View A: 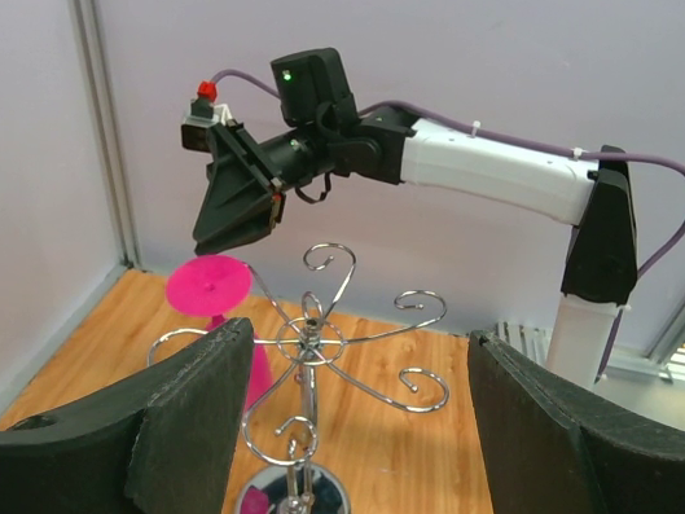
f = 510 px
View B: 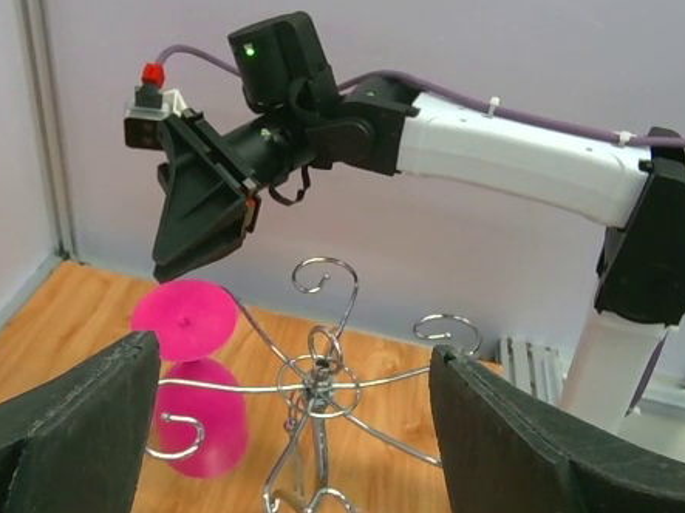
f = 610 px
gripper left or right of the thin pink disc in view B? Right.
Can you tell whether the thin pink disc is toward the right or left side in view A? Left.
